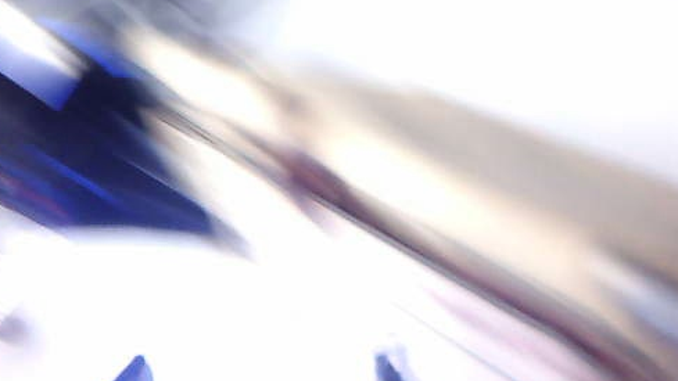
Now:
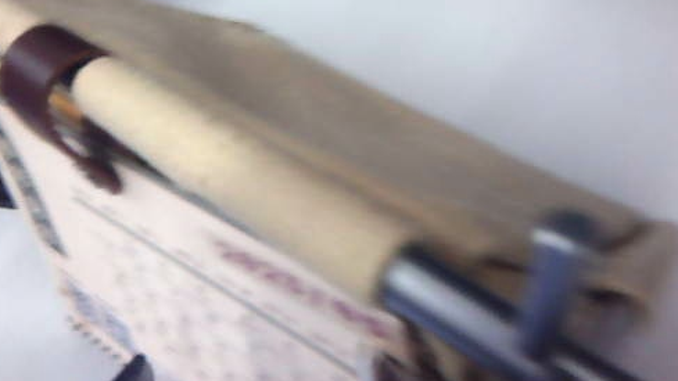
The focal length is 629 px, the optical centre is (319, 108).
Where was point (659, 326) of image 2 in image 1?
out of view
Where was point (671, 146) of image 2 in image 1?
out of view
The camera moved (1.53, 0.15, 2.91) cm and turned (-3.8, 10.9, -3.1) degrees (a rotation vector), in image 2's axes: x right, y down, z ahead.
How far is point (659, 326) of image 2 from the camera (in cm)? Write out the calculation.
Same point in image 1: out of view, so can't triangulate
Depth: about 19.3 cm
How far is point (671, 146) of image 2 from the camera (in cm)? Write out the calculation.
Same point in image 1: out of view, so can't triangulate
Depth: about 21.4 cm
